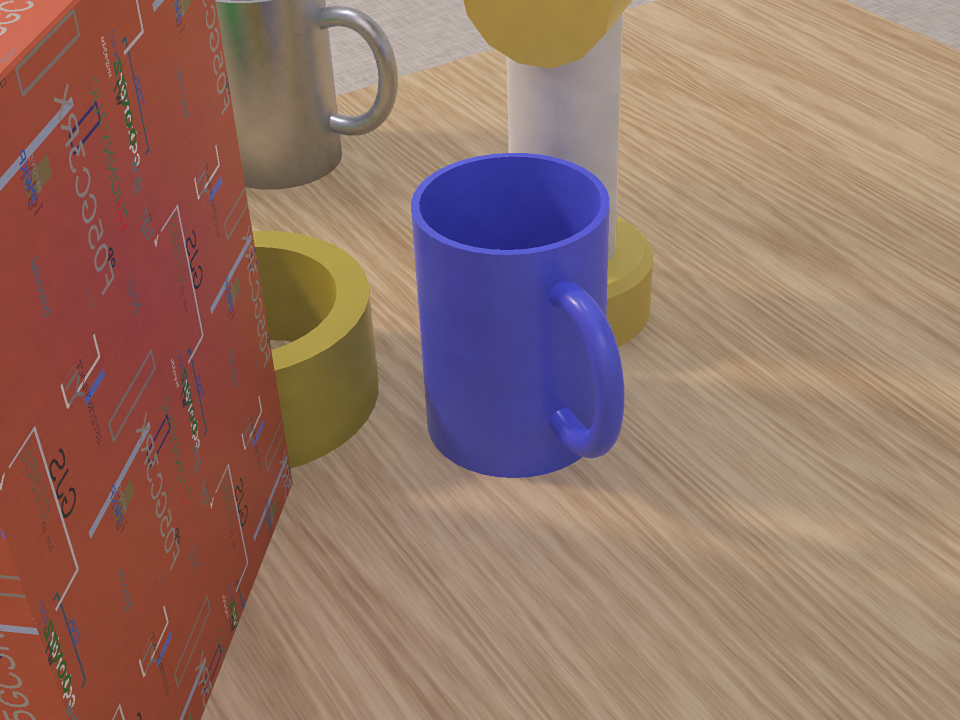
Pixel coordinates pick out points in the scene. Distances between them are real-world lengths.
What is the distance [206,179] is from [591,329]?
0.441 ft

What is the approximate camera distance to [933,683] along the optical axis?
42.8cm

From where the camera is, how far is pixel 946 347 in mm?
567

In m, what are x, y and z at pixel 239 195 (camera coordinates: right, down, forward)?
(-0.077, -0.052, 0.429)

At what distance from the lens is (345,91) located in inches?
90.31

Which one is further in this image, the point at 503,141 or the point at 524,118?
the point at 503,141

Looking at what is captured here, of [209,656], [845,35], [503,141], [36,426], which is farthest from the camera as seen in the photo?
[845,35]

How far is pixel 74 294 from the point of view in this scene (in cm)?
31.6

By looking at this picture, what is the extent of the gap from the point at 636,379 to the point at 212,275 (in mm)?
210

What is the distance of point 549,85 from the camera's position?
507mm

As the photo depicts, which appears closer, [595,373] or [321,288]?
[595,373]

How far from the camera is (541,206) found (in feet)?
1.687

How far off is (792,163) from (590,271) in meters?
0.266

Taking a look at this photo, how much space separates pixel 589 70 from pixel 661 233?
0.157m

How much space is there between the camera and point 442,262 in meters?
0.463

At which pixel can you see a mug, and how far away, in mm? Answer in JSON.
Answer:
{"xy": [516, 314], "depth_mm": 465}

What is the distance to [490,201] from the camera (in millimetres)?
515

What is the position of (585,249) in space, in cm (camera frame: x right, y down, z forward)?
(3.6, -3.8, 46.2)
